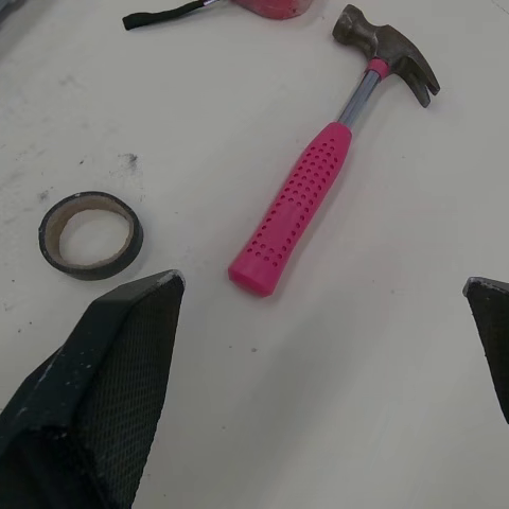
1. The tape roll: how wide in cm? Digits only.
4.0
